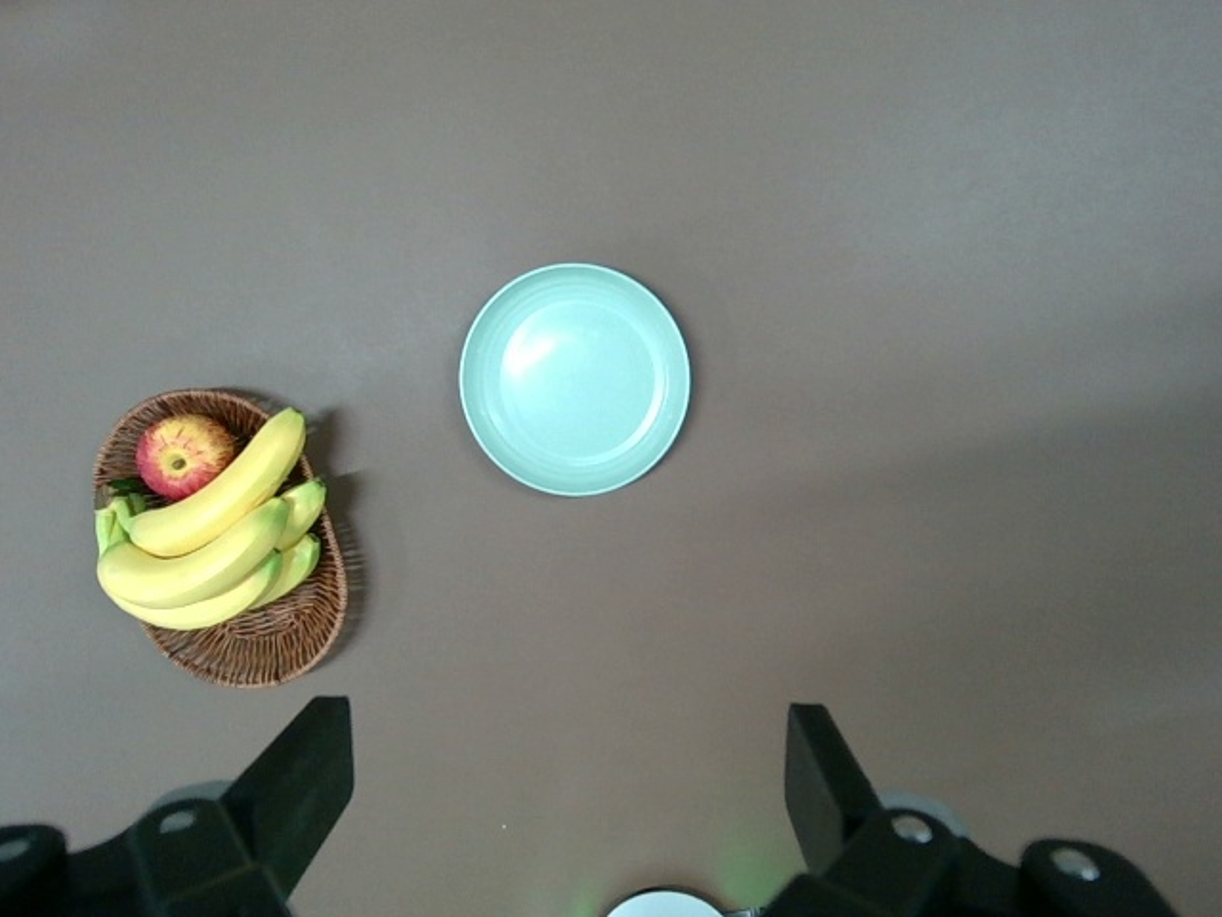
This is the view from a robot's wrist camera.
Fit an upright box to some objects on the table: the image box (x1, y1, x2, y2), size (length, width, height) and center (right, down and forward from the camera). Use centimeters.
turquoise plate: [460, 264, 689, 497]; [19.4, 19.2, 2.0]; [-3.1, -6.6, 65.4] cm

